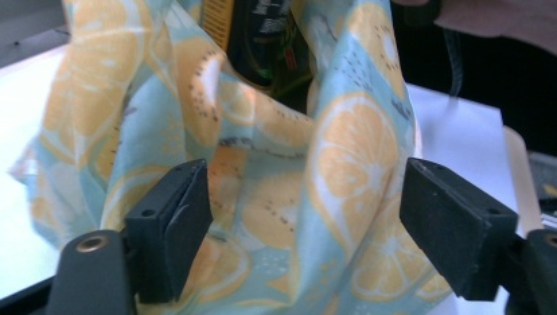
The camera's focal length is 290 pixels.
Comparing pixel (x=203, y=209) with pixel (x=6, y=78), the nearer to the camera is pixel (x=203, y=209).
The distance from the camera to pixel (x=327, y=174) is 93 mm.
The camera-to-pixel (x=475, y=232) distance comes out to 65 mm.
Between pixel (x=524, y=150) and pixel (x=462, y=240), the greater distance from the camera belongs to pixel (x=524, y=150).
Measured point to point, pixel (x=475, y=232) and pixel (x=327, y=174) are 42 mm apart.
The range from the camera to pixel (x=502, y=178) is 263 mm.
